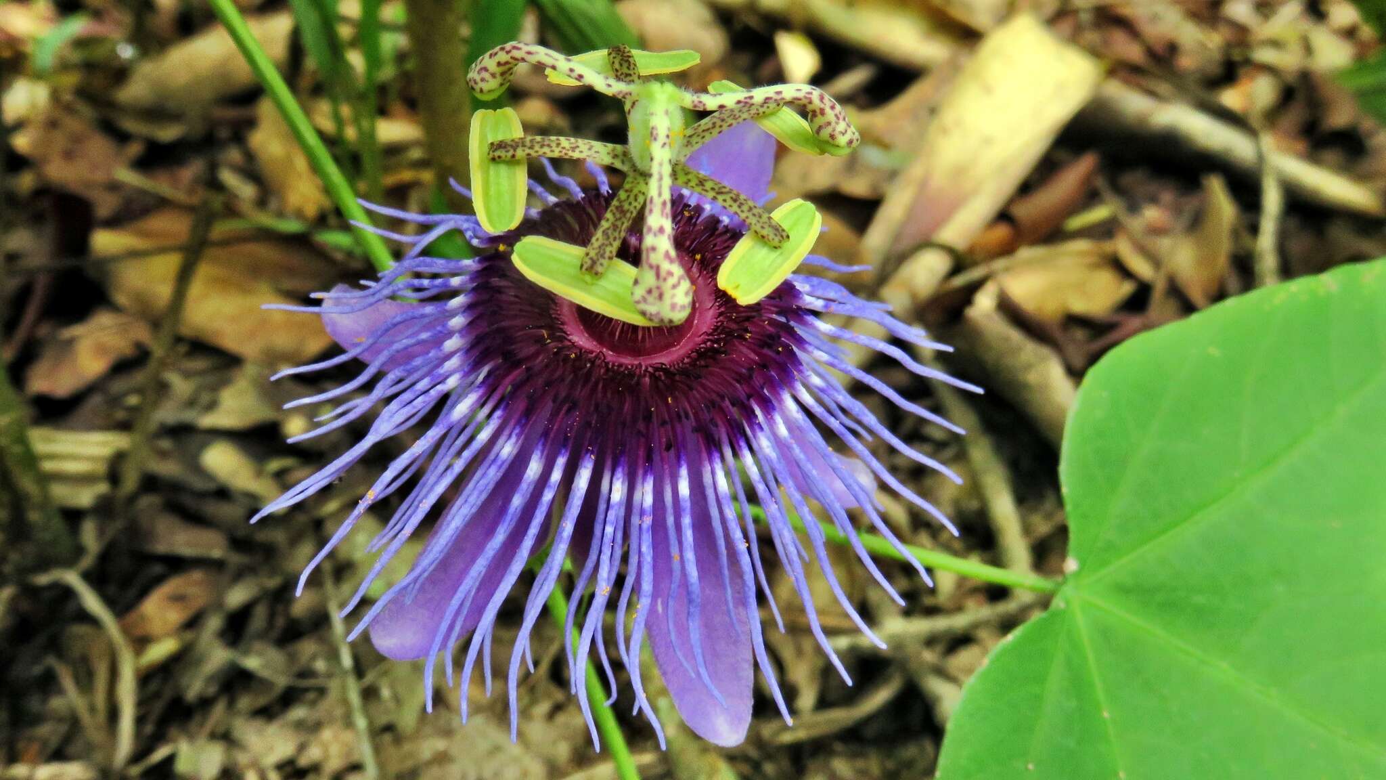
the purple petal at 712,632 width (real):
11mm
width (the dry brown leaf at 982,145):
16mm
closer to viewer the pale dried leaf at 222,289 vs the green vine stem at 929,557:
the green vine stem
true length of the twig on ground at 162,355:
43mm
